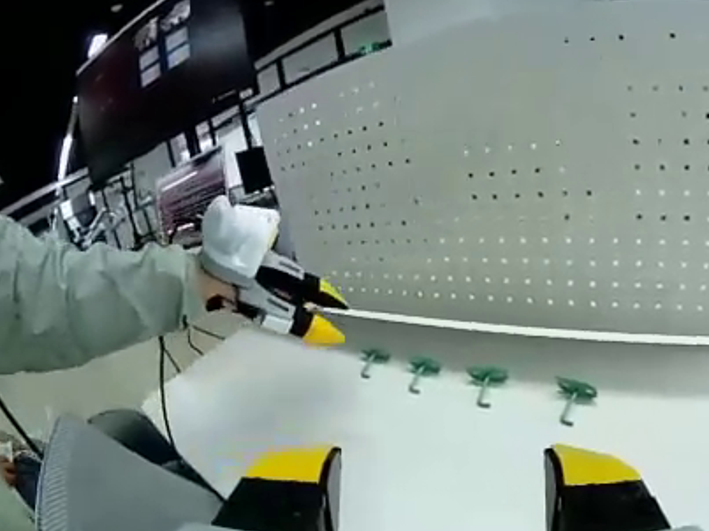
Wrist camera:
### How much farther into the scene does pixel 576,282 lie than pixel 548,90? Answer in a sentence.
Pixel 576,282 is farther by 6.1 cm.

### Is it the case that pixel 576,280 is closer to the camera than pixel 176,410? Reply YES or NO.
YES

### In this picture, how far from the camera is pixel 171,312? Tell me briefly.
Roughly 34.9 cm from the viewpoint.

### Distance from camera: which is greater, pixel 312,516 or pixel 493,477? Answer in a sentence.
The farther one is pixel 493,477.

